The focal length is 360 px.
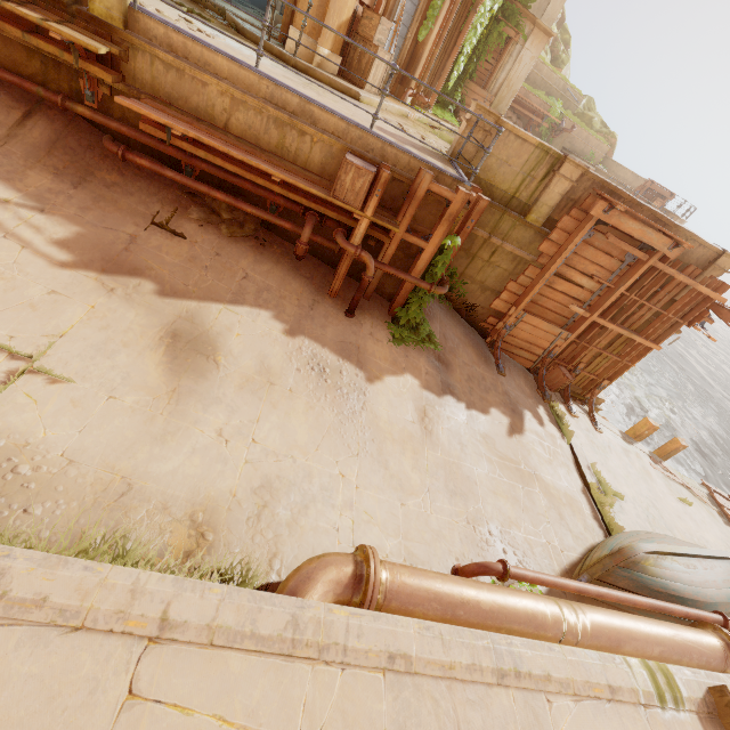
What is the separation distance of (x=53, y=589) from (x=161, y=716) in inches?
38.0

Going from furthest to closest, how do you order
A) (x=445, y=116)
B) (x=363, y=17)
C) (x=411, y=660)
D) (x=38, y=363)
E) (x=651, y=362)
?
(x=651, y=362) → (x=445, y=116) → (x=363, y=17) → (x=38, y=363) → (x=411, y=660)

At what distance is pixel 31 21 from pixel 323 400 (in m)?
6.57

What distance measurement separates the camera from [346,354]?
6.96 m

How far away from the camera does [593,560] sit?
241 inches

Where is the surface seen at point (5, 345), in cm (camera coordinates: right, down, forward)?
(-392, -22, 397)

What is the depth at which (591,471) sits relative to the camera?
30.3 ft

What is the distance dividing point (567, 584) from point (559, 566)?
5.78 feet

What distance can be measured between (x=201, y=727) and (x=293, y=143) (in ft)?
24.1

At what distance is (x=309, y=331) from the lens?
22.3 ft

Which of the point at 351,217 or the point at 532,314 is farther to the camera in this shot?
the point at 532,314

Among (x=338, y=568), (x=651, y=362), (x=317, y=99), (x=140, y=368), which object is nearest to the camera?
(x=338, y=568)

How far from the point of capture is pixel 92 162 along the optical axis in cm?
613

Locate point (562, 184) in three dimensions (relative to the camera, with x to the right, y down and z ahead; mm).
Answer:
(4558, -4164, 8406)

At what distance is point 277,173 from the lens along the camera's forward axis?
19.9 feet

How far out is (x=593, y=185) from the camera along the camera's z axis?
334 inches

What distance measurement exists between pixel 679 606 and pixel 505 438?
3.71 m

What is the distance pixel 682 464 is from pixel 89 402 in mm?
25870

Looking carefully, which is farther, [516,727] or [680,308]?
[680,308]

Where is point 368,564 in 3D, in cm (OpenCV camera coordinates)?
(4, 203, 373)

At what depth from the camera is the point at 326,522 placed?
4.77 m

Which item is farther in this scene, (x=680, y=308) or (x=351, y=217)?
(x=680, y=308)

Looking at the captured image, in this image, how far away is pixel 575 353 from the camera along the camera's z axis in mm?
11445
